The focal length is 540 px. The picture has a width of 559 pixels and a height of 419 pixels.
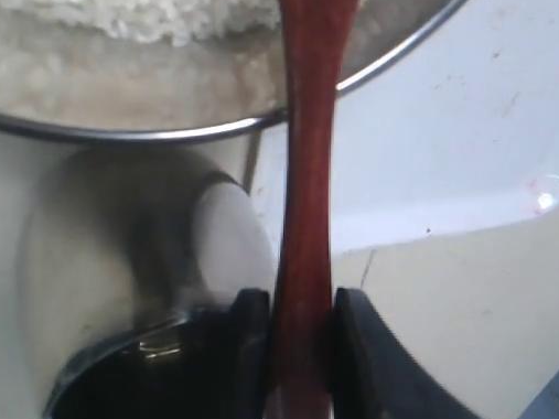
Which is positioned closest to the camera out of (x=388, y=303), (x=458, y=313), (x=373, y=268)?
(x=373, y=268)

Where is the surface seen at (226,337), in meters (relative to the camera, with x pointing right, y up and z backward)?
(-0.009, -0.022, -0.094)

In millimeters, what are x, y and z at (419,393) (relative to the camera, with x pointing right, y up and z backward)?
(20, -26, -78)

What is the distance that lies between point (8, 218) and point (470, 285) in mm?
264

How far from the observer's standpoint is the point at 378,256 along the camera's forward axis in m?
0.278

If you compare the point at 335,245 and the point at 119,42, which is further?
the point at 335,245

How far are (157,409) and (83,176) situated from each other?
0.322 feet

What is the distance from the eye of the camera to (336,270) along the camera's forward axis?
0.895ft

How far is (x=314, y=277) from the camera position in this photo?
0.104 meters

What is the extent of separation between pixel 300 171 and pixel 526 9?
143 millimetres

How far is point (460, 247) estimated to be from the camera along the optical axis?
301 mm

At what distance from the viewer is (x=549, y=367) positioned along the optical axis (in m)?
0.526

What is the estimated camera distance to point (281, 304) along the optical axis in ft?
0.348

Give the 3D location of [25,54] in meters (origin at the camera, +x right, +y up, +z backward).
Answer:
(-0.046, 0.028, -0.102)

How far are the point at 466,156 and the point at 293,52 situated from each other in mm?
173

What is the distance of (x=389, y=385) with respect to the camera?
7.9cm

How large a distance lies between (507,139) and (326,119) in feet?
0.584

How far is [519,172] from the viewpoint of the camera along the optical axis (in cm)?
26.7

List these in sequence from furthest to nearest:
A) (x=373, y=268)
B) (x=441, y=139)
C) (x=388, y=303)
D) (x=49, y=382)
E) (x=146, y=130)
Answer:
(x=388, y=303), (x=373, y=268), (x=441, y=139), (x=49, y=382), (x=146, y=130)

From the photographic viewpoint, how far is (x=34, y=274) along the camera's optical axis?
0.148 m

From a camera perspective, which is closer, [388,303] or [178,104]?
[178,104]

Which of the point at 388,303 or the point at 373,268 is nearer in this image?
the point at 373,268

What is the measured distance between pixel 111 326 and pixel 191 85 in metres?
0.057
